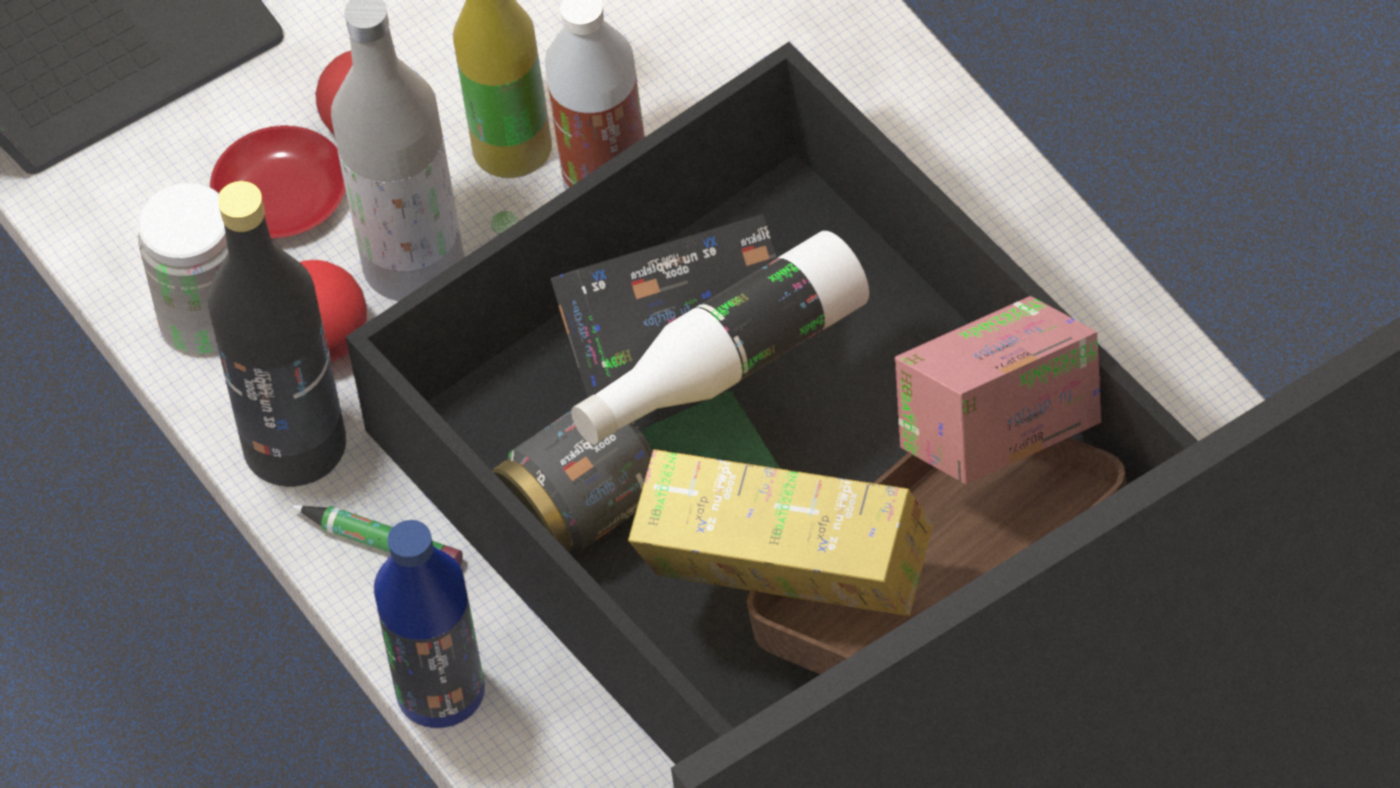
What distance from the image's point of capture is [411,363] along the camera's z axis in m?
4.68

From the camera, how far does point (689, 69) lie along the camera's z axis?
4.88 metres

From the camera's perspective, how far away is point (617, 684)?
14.918ft

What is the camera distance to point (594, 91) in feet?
15.40

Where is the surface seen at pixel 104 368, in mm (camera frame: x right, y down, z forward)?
(-533, -23, 5841)

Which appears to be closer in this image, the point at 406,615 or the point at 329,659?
the point at 406,615

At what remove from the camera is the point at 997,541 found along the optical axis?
179.90 inches

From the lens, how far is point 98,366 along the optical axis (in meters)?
5.84

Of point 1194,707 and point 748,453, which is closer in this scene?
point 1194,707

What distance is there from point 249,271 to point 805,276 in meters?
0.39

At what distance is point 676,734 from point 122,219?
64.9 cm

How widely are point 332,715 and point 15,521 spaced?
358mm

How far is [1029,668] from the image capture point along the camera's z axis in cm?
406.3

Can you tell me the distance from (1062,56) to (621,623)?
5.273 feet

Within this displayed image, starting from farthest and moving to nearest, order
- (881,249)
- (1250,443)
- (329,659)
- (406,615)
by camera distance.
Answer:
(329,659), (881,249), (406,615), (1250,443)

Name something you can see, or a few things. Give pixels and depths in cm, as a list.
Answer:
- jar (182,261): 466.9 cm
- coin (503,221): 481.2 cm

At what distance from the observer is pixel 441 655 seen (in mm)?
4496

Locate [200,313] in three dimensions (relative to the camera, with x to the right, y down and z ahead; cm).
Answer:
(-36.1, -5.8, 471.8)
